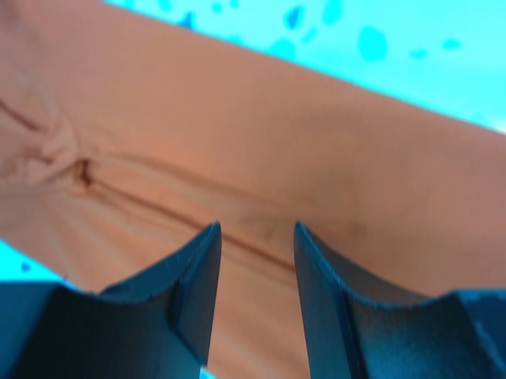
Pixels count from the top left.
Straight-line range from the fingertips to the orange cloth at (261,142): 6.7 cm.
